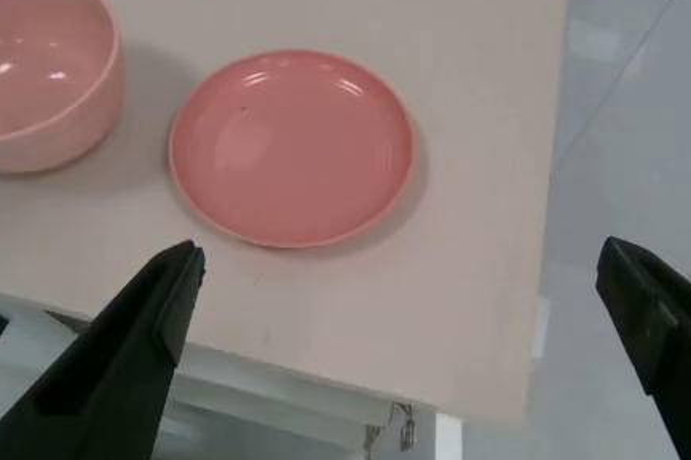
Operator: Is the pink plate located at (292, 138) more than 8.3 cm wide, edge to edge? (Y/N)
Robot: Y
